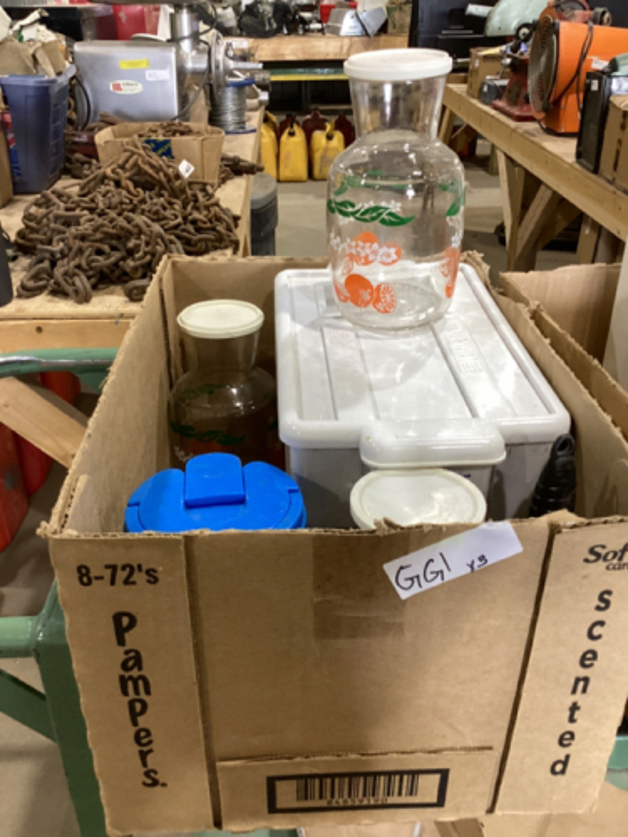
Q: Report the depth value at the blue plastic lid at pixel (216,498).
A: 70.4 centimeters.
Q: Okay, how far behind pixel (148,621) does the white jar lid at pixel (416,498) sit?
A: 10.1 centimeters.
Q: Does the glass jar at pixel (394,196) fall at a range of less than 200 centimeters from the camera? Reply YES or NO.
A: YES.
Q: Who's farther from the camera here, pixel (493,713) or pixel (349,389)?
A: Pixel (349,389).
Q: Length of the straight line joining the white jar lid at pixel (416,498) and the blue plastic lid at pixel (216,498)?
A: 14.4 centimeters.
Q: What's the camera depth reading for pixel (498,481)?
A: 81.8 centimeters.
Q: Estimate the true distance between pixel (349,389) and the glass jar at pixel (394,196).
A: 33.1 centimeters.
